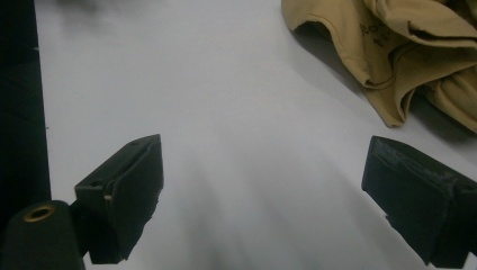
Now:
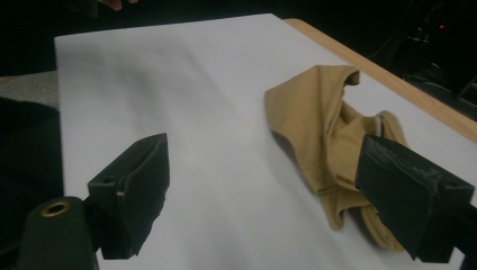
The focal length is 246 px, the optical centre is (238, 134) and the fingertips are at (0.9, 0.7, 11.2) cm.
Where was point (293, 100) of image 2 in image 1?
out of view
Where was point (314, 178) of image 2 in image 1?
[360, 67]
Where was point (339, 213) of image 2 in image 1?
[400, 101]
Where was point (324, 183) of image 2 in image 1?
[372, 77]
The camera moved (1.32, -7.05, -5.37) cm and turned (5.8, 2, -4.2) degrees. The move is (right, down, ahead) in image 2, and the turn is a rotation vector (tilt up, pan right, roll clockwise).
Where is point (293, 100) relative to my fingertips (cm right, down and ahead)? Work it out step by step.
In image 1: out of view, so can't triangulate
Depth by eye ≈ 30.6 cm
Right of the camera = (x - centre x) · depth / focal length = (293 - 238) · 30.6 / 246 = 6.8 cm
Down from the camera = (y - centre y) · depth / focal length = (100 - 134) · 30.6 / 246 = -4.2 cm
From the fingertips = (right, down, depth) - fingertips = (6.8, -4.2, 30.6) - (0.9, 0.7, 11.2) = (5.9, -4.9, 19.4) cm
Would closing now pinch that exact spot? no
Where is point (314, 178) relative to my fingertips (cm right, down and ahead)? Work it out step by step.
In image 1: (360, 67)
Lens distortion: small
With the camera's turn undone = (360, 67) rotated by (-5.8, -2, 4.2) degrees = (351, 102)
Disparity in y = 102 - 178 = -76 px
Pixels from centre = 102 - 134 = -32 px
Depth = (focal length · move down - pixels from centre · move ahead) / disparity = (246 · (-7.05) - (-32) · (-5.37)) / (-76) = (-1734.3 - 171.84) / (-76) = -1906.14 / (-76) = 25.1 cm
Right of the camera = (x - centre x) · depth / focal length = (314 - 238) · 25.1 / 246 = 7.8 cm
Down from the camera = (y - centre y) · depth / focal length = (178 - 134) · 25.1 / 246 = 4.5 cm
From the fingertips = (right, down, depth) - fingertips = (7.8, 4.5, 25.1) - (0.9, 0.7, 11.2) = (6.9, 3.8, 13.9) cm
Would closing now pinch that exact spot? no
